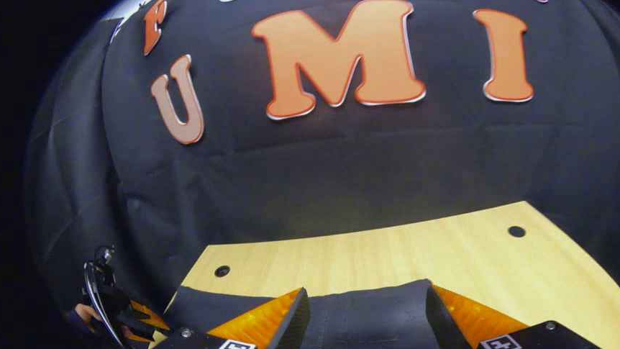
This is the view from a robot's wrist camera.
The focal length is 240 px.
I want to know how far the point at (321,50) is from the point at (320,265). Report lengths in millimeters.
=> 583 mm.
I want to know how far the point at (298,232) is from the point at (192,277). Report lengths in millimeters.
=> 395 mm.
I want to know how far the point at (208,206) is from the point at (435,96). Report lengths in millimeters.
=> 751 mm.
What's the distance from my viewpoint to the point at (435,96) in millimeters?
=> 439 mm.
distance from camera to the point at (321,50) in millimeters?
=> 439 mm.
distance from camera to the point at (208,206) in millimeters?
=> 720 mm.
